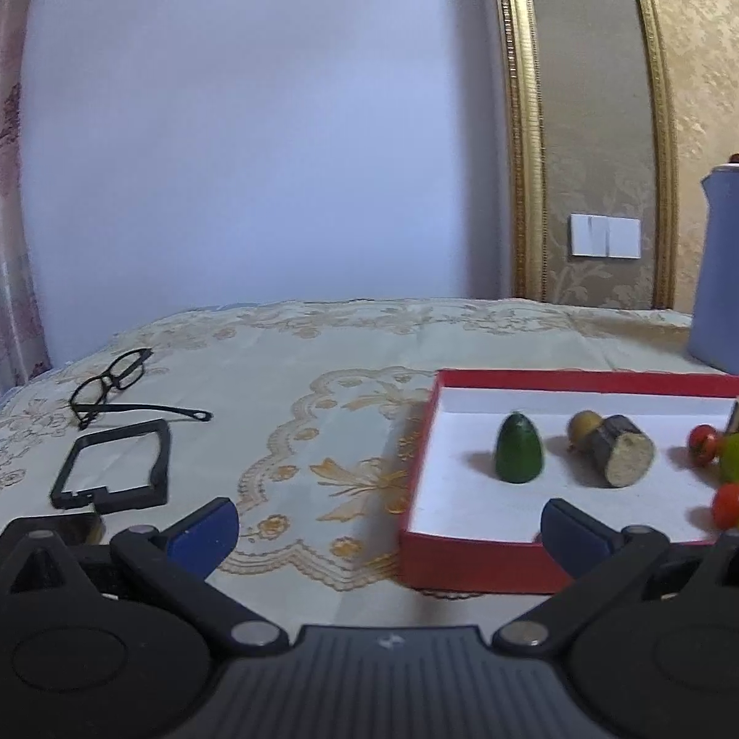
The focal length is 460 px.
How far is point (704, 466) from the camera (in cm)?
25.2
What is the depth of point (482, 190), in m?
0.927
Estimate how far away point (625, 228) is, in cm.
86.4
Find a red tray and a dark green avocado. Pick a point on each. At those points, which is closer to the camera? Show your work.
Red tray: at (470, 527), depth ≈ 23.0 cm
Dark green avocado: at (518, 457), depth ≈ 25.6 cm
Comparison: 23.0 < 25.6
Closer: red tray
